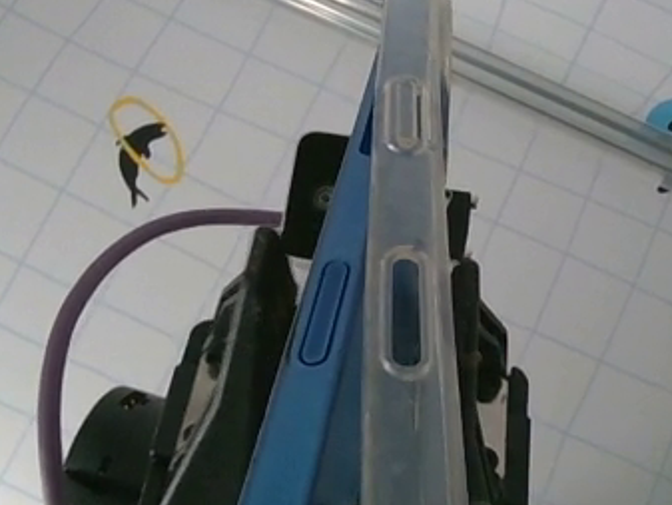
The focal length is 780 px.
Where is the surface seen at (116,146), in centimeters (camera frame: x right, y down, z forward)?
(-23.4, -11.3, 86.3)

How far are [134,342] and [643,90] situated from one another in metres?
0.582

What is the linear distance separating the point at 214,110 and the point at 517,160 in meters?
0.338

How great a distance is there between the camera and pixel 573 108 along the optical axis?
84.1 cm

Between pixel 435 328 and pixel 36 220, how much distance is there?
2.704 ft

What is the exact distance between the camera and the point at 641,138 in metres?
0.831

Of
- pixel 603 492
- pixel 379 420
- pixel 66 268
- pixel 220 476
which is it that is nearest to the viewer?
pixel 379 420

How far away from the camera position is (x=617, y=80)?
2.582 ft

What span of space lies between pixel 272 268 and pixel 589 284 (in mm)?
718

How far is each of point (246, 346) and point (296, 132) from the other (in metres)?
0.726

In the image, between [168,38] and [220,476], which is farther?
[168,38]

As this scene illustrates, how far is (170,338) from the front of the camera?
81.3cm

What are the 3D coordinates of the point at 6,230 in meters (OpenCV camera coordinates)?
(-0.341, -0.023, 0.842)

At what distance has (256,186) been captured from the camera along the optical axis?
851mm

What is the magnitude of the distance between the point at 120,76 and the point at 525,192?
463 mm

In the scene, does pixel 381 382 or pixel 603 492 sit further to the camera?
pixel 603 492

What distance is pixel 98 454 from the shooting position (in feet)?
0.939

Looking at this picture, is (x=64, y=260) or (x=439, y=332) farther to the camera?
(x=64, y=260)

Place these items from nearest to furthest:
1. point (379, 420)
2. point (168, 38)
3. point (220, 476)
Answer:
point (379, 420) → point (220, 476) → point (168, 38)

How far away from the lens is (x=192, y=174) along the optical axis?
2.806 ft

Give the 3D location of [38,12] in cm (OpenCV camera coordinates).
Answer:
(-32.9, -26.7, 89.9)

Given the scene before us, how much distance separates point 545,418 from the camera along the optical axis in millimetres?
787

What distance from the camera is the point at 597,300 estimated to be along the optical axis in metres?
0.815
